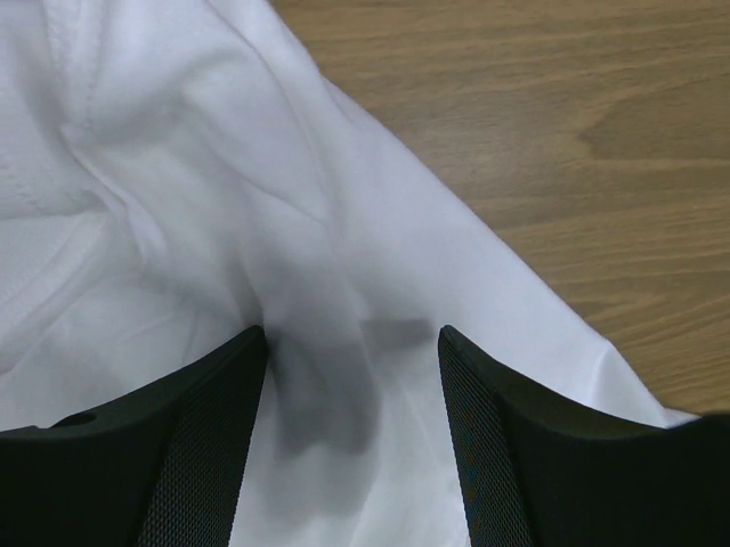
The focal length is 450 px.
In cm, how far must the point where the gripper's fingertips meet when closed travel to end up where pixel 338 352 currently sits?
1.1

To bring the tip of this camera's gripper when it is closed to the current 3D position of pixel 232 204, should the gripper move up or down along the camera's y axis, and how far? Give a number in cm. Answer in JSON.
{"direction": "up", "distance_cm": 4.1}

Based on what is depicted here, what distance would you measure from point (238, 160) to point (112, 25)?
0.149ft

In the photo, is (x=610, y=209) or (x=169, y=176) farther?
(x=610, y=209)

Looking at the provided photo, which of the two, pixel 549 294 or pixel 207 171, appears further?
pixel 549 294

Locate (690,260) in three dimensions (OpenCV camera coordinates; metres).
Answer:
(0.144, -0.008, 0.197)

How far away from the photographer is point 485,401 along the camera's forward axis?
0.292 feet

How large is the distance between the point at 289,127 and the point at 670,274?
175 millimetres

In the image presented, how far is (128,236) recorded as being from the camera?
13.1cm

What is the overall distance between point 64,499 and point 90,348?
9.4cm

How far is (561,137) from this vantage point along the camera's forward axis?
0.17 meters

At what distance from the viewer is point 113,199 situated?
0.13 m

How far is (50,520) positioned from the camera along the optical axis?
55 mm

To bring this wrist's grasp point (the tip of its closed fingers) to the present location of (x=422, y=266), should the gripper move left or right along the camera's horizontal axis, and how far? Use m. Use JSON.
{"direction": "right", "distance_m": 0.026}

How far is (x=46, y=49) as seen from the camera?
115 millimetres

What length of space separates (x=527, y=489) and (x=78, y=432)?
0.217 ft

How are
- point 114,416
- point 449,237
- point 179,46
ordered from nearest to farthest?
1. point 114,416
2. point 179,46
3. point 449,237

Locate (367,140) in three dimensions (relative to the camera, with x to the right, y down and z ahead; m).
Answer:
(0.000, -0.045, 0.145)

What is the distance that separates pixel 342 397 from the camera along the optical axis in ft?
0.53

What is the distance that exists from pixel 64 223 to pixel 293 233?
0.07 meters

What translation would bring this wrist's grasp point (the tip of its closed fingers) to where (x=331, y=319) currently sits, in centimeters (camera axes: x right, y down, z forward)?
(-0.6, -0.5, 0.3)

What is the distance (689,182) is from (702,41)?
0.179 ft

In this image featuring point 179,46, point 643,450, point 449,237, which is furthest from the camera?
point 449,237

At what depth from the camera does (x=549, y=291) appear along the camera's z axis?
17.7 centimetres

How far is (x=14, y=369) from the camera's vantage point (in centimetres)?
13.4

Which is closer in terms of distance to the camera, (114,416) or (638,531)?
(638,531)

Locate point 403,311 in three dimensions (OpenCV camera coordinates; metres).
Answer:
(0.013, 0.012, 0.160)
